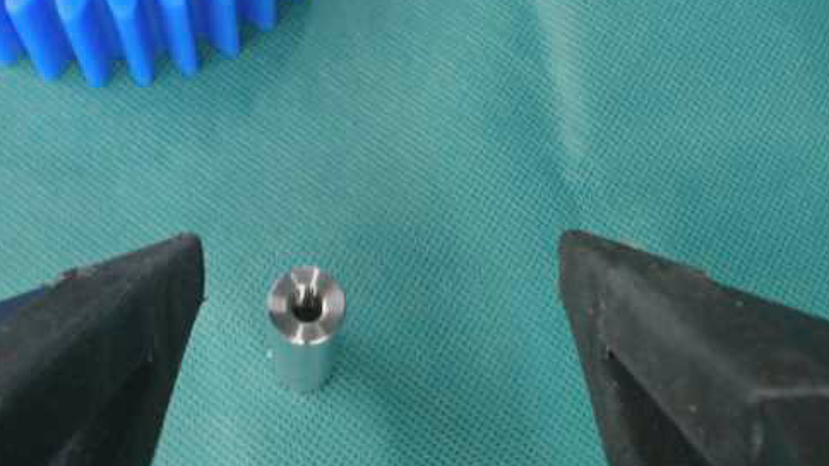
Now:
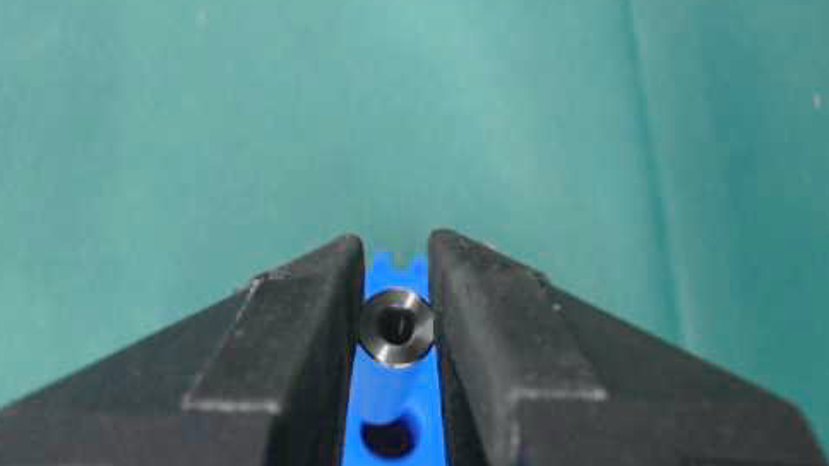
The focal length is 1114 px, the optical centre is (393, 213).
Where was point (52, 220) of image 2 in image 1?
out of view
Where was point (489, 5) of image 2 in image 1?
out of view
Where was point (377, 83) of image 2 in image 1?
out of view
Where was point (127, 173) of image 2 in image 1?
out of view
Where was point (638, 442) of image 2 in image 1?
on the gripper
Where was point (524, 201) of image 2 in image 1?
out of view
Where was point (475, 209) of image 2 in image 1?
out of view
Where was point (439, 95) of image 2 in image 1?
out of view
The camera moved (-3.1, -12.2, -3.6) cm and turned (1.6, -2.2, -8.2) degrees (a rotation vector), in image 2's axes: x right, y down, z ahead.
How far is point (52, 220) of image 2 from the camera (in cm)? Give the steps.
Same point in image 1: out of view, so can't triangulate
Estimated depth ≈ 28.8 cm
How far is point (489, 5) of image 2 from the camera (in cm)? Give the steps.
Same point in image 1: out of view, so can't triangulate
Estimated depth ≈ 31.9 cm
